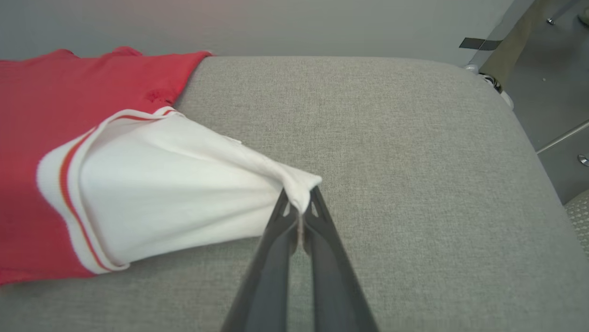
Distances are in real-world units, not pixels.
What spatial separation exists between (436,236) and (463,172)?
6.6cm

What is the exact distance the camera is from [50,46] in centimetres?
45.8

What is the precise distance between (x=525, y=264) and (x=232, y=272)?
0.205 m

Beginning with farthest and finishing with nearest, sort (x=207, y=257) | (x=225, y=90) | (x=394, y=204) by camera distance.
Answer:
(x=225, y=90), (x=394, y=204), (x=207, y=257)

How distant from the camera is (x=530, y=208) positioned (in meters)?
0.182

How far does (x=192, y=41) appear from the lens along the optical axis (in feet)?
1.405

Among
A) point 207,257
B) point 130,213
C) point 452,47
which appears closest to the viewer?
point 130,213

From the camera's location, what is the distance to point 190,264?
0.475 feet

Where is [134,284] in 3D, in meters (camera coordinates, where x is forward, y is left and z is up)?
(0.138, 0.099, -0.073)

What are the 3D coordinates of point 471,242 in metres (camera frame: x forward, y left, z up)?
(0.163, -0.127, -0.055)

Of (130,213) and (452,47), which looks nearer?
(130,213)

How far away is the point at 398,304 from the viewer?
142 mm

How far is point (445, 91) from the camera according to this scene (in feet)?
0.791

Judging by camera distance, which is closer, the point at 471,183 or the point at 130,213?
the point at 130,213

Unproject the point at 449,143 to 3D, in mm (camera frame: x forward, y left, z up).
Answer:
(204, -139, 20)

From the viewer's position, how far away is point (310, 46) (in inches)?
16.53

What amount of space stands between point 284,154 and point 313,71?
11.1 centimetres

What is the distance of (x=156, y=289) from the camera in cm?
13.7

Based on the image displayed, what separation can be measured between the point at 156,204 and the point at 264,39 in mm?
385

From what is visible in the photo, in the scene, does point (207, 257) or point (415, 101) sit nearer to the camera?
point (207, 257)

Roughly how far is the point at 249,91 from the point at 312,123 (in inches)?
2.84

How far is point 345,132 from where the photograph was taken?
0.202 metres

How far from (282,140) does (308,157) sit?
1.06 inches
